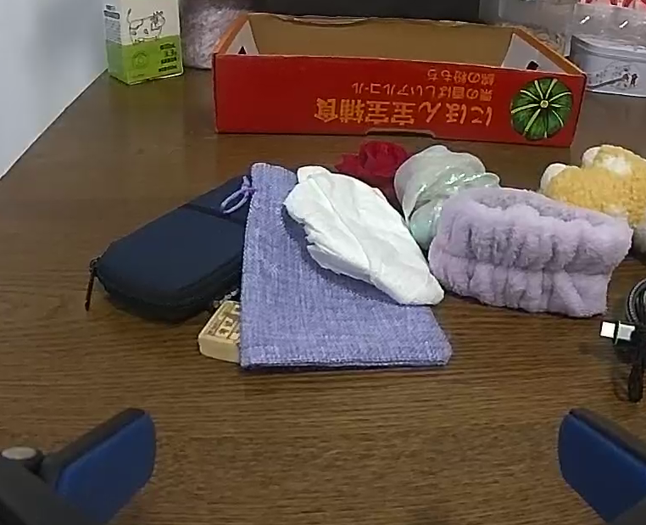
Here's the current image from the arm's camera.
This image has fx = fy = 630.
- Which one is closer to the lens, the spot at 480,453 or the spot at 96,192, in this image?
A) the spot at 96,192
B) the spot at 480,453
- B
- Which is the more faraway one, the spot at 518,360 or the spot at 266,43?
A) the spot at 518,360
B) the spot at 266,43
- B
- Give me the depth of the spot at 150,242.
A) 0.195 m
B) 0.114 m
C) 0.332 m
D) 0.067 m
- C
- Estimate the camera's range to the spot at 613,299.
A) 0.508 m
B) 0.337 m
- B
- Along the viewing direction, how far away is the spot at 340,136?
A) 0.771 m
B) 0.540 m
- B
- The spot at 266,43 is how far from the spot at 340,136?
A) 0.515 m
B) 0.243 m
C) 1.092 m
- B
